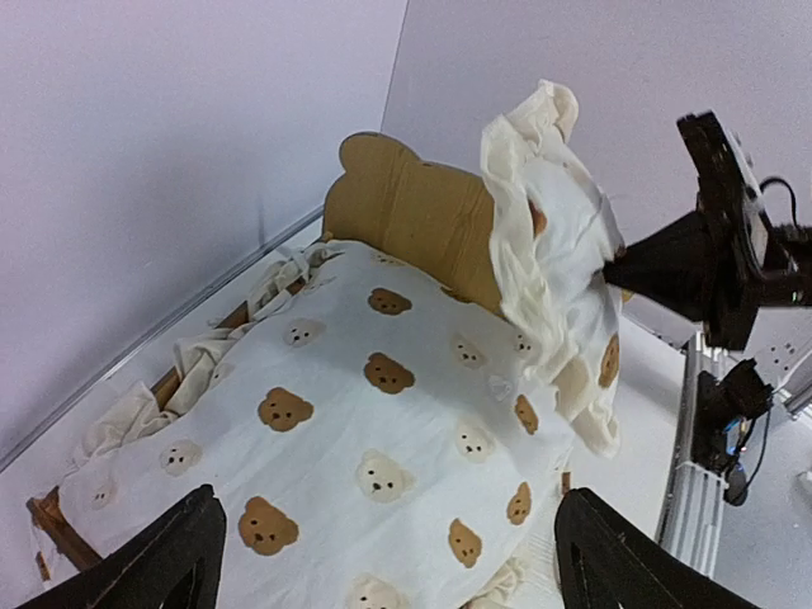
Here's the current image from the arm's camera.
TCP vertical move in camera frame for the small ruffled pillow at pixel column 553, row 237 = up
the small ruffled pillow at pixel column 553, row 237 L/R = right
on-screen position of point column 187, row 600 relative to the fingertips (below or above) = below
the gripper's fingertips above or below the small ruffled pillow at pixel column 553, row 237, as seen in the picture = below
